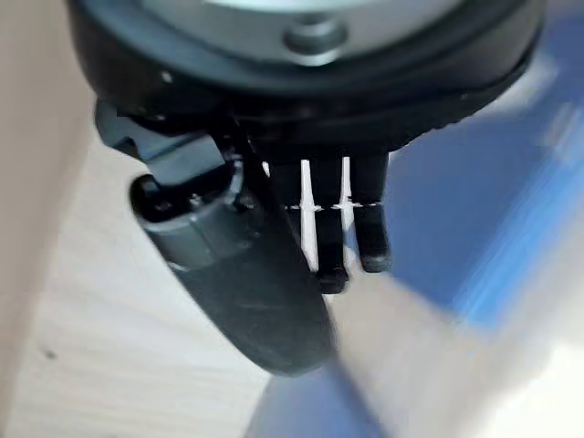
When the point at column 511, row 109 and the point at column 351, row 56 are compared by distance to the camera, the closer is the point at column 351, row 56.
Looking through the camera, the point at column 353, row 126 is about 6.3 centimetres away.
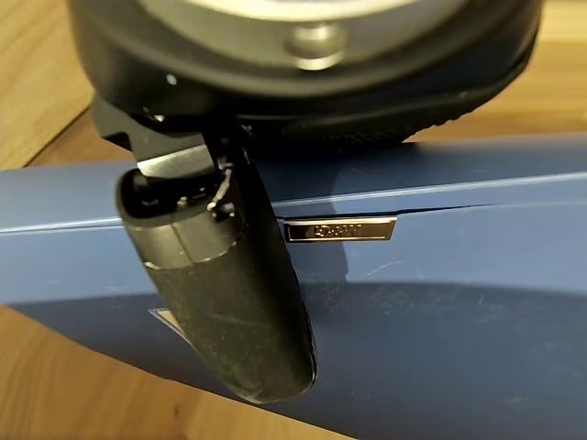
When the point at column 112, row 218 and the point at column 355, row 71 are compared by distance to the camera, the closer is the point at column 355, row 71.
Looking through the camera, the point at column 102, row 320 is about 13.0 centimetres away.
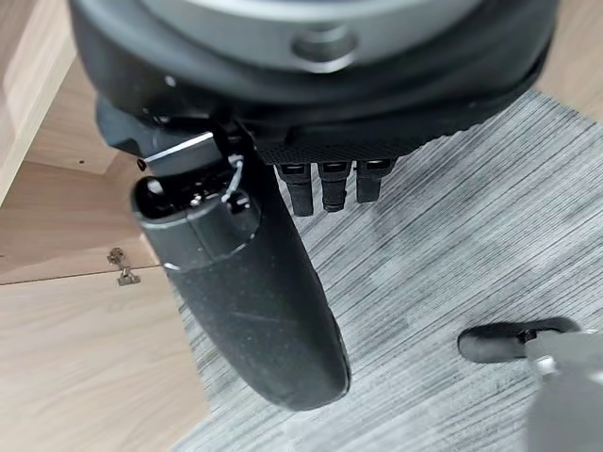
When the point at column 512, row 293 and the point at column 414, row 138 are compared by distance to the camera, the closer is the point at column 414, row 138.
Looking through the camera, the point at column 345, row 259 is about 64.2 centimetres away.
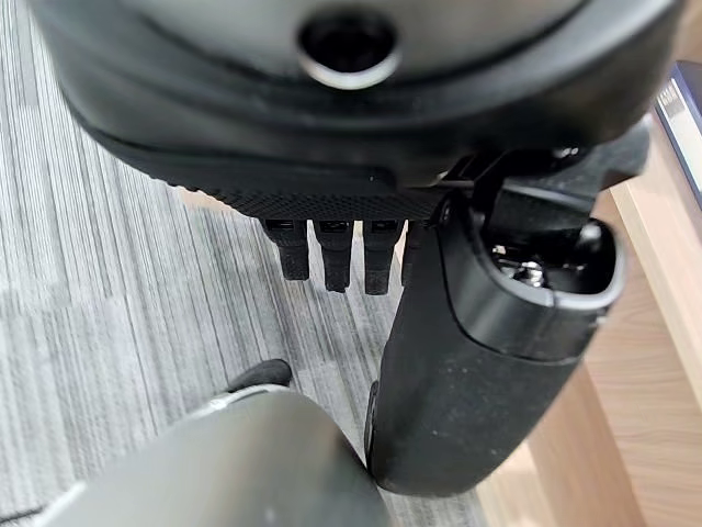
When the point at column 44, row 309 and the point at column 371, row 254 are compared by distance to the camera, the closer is the point at column 371, row 254.
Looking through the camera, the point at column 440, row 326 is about 6.6 centimetres away.
